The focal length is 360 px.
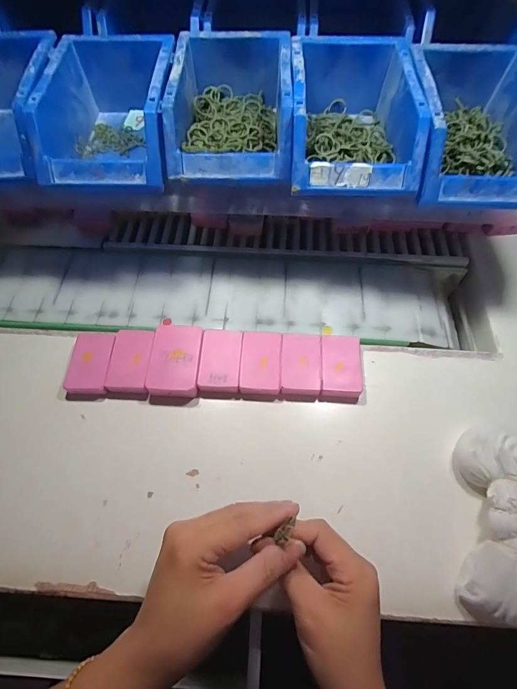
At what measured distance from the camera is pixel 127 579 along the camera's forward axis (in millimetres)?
315

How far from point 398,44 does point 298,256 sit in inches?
9.42

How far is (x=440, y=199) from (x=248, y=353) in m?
0.24

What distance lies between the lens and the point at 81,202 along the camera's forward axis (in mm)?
491

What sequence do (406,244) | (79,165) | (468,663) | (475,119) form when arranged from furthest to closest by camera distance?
1. (468,663)
2. (406,244)
3. (475,119)
4. (79,165)

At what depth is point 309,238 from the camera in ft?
1.64

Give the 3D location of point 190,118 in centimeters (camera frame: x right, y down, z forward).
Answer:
(-7.3, -24.2, 38.5)

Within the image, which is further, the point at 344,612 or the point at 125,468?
the point at 125,468

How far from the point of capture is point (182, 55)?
1.217ft

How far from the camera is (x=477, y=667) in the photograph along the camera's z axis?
0.83 metres

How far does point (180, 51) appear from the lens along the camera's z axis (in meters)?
0.38

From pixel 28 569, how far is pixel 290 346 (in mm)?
324

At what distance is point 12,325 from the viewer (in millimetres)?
430

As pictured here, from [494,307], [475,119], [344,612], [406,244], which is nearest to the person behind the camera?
[344,612]

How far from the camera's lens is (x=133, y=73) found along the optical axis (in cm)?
41.3

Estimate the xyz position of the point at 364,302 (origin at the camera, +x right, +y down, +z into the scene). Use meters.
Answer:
(0.130, -0.051, 0.441)

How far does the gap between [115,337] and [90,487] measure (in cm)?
15.9

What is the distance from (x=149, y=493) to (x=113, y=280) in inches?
10.38

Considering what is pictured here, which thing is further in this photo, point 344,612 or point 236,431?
point 236,431

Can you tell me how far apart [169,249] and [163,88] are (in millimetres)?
193

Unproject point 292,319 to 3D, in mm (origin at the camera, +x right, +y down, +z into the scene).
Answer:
(40, -30, 429)

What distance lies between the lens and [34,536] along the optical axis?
33.6cm
